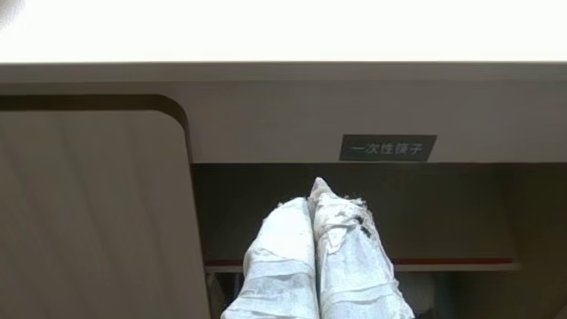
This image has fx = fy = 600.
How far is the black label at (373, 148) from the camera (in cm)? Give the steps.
Real size ≈ 6.8 cm
Edge pixels: (341, 148), (433, 148)
Size in pixels = 433 - 341 = 92 px
Distance from the camera = focal length * real size / size in pixels = 600 * 6.8 / 92 = 44.3 cm
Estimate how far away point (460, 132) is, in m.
0.423
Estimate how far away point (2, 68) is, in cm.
35.4
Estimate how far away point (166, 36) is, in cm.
36.4
